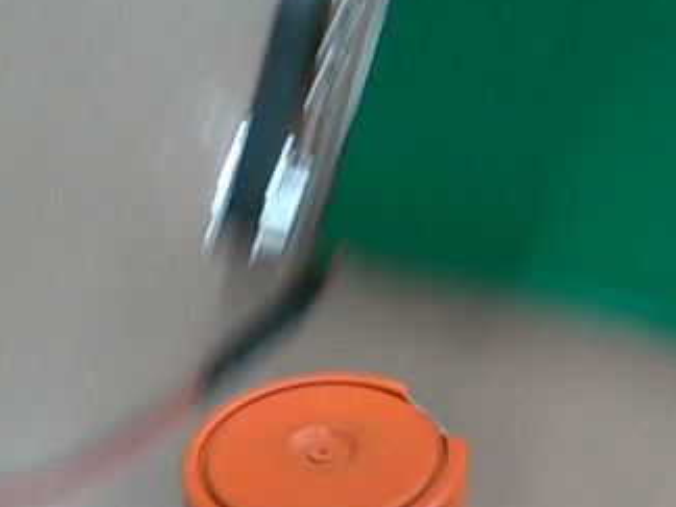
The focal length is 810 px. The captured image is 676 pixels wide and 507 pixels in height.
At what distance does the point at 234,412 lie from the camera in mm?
141

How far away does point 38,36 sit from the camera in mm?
266

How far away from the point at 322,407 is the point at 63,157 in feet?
0.56

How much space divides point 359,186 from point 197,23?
9.4cm

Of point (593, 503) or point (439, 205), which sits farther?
point (593, 503)

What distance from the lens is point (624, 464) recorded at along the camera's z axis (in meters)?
0.32

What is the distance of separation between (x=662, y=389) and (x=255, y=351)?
0.16 metres

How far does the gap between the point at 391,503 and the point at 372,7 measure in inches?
5.40

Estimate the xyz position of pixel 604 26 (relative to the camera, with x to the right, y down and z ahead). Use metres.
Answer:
(0.072, -0.061, 0.217)

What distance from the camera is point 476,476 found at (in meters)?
0.31

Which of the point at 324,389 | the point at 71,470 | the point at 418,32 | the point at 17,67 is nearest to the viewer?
the point at 324,389

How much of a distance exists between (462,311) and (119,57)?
0.15m

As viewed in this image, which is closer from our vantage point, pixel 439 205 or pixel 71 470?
pixel 439 205

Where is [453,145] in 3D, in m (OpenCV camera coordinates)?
(0.031, -0.029, 0.218)

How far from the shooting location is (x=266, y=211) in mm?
217

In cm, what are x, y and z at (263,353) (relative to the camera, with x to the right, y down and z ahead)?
(-2.6, 3.6, 29.0)

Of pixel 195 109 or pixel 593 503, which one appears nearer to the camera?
pixel 195 109

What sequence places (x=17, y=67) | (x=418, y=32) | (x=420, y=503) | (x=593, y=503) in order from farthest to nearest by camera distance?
1. (x=593, y=503)
2. (x=17, y=67)
3. (x=418, y=32)
4. (x=420, y=503)

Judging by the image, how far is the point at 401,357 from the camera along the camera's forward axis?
0.979 feet

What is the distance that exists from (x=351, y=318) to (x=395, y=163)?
0.09 metres

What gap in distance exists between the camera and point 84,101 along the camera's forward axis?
27.1cm

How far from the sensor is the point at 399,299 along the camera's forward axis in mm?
295

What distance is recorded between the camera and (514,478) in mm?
312
